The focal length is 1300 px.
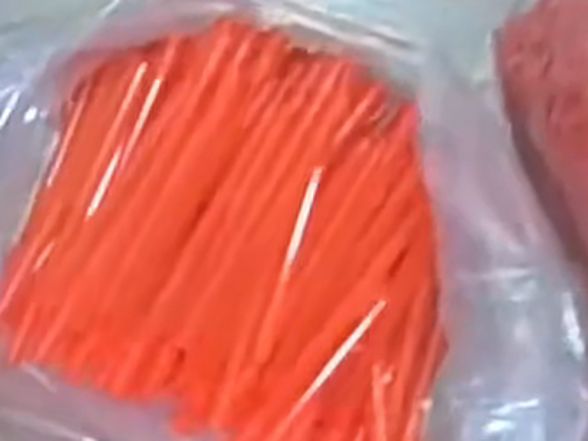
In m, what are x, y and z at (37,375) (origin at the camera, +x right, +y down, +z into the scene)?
(-0.114, 0.069, 0.574)

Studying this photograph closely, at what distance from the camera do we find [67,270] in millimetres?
576

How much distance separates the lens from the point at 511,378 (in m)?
0.562

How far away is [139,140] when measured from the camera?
58.0 centimetres

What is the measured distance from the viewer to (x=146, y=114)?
0.583m

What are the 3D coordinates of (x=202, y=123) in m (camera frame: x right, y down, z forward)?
(-0.041, -0.043, 0.574)

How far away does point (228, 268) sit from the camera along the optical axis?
0.576 meters

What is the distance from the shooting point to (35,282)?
0.575 m

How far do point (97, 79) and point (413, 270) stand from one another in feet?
0.557

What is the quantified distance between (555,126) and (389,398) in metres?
0.144

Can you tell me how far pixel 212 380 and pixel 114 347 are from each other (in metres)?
0.046

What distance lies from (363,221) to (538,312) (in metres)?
0.085

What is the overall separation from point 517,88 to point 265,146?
0.427 ft

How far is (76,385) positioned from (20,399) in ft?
0.084

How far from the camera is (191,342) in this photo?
0.575 meters

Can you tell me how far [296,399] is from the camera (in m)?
0.582

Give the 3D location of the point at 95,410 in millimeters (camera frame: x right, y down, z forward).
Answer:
(-88, 84, 574)

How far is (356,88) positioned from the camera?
0.581m
